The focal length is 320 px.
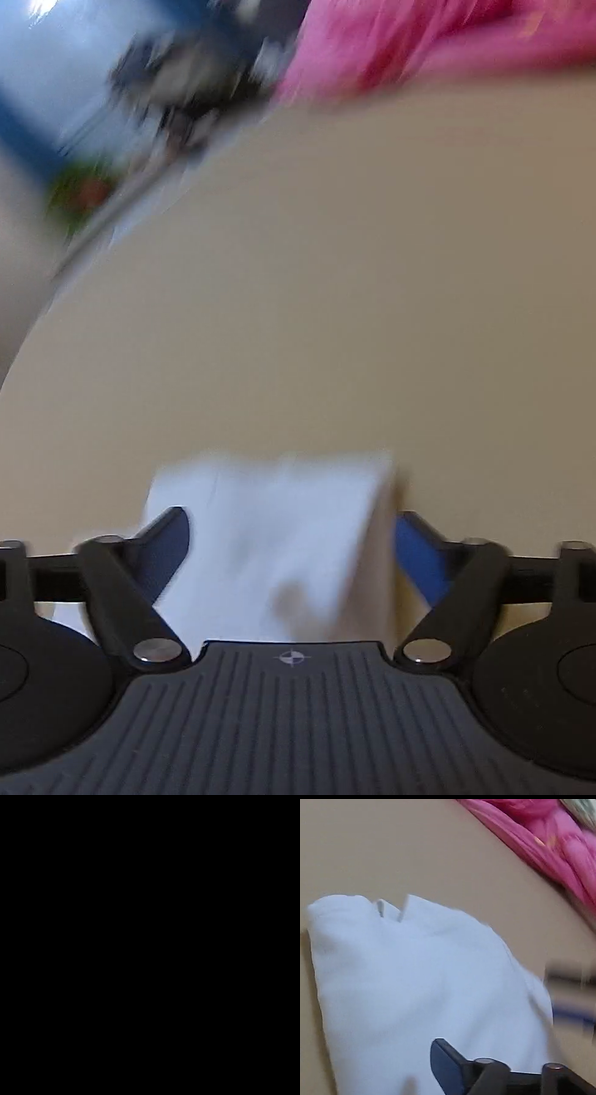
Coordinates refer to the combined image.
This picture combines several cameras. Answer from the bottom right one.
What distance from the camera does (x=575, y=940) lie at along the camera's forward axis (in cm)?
71.6

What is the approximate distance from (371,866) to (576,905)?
0.747 meters

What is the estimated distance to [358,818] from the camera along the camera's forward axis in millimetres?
478

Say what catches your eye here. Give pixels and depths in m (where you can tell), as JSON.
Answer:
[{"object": "pink cloth", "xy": [526, 809], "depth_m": 0.992}, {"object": "white folded garment", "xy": [418, 1007]}]

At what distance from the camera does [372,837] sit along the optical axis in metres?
0.456

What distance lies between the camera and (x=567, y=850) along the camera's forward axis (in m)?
0.911

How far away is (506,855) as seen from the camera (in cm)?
83.9

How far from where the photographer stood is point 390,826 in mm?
524

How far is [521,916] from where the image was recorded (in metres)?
0.586

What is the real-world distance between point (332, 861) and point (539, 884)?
2.089 ft

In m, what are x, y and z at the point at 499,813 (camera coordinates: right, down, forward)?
(0.177, -0.413, 0.946)

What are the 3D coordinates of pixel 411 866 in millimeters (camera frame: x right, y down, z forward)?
(-49, -115, 454)

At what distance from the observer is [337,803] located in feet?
1.570

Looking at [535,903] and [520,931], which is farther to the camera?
[535,903]

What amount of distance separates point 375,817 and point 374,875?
0.202 metres

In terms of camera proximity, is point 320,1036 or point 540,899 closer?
point 320,1036

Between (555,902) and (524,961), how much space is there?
1.395 feet
